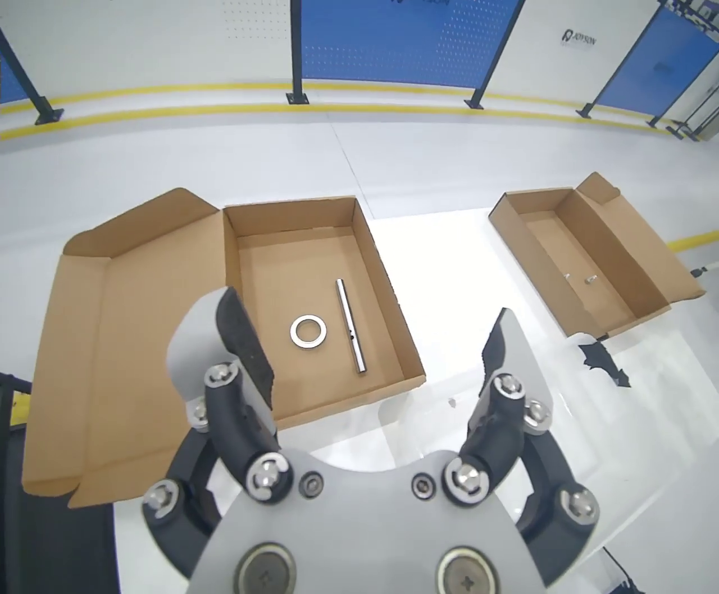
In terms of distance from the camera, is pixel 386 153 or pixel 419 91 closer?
pixel 386 153

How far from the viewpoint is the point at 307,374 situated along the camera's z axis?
0.374m

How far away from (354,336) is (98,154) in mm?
1548

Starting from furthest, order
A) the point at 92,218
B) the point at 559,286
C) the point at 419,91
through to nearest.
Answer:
1. the point at 419,91
2. the point at 92,218
3. the point at 559,286

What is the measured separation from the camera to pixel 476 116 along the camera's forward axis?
6.880 feet

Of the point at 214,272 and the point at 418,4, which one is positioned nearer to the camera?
the point at 214,272

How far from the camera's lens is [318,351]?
392 mm

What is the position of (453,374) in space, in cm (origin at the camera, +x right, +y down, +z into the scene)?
(15.7, 11.8, 40.2)

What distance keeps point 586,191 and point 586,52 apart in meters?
2.924

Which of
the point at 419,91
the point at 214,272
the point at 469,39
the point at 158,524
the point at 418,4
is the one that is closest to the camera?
the point at 158,524

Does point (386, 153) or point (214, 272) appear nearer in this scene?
point (214, 272)

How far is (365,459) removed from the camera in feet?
1.086

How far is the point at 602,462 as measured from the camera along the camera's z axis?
0.364 metres

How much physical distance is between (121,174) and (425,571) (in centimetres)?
159.6

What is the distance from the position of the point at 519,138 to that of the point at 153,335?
2627 mm

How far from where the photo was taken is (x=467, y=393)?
0.388 m

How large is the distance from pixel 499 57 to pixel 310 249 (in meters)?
2.321

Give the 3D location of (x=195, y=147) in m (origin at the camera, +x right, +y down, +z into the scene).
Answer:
(-0.749, -0.721, 1.272)

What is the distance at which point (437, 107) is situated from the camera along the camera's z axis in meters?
2.011

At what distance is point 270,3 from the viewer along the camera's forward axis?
1.134 meters

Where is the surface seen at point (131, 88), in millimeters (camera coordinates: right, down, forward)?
(-1071, -1018, 1211)

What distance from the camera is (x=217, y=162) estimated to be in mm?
1256

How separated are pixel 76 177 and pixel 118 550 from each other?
147.5cm
